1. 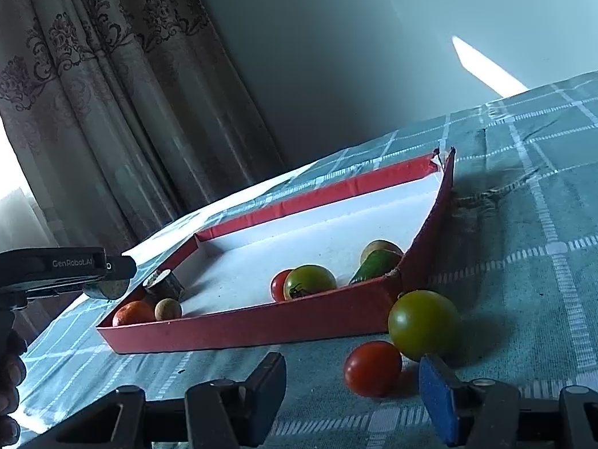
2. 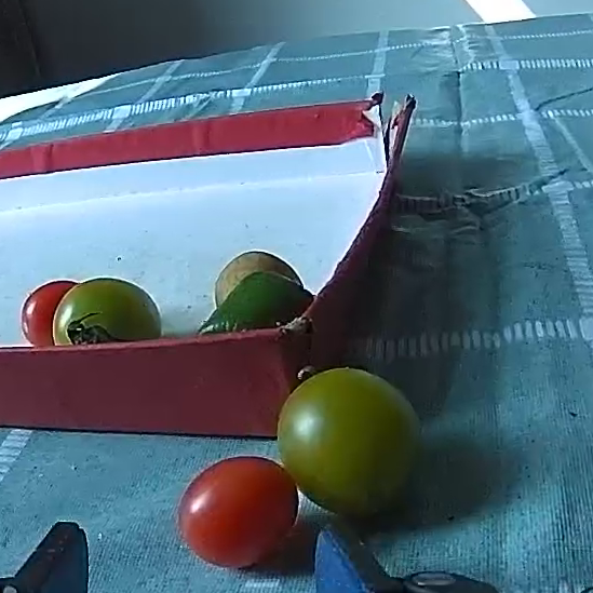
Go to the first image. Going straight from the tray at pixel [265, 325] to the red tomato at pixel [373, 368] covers 10 centimetres.
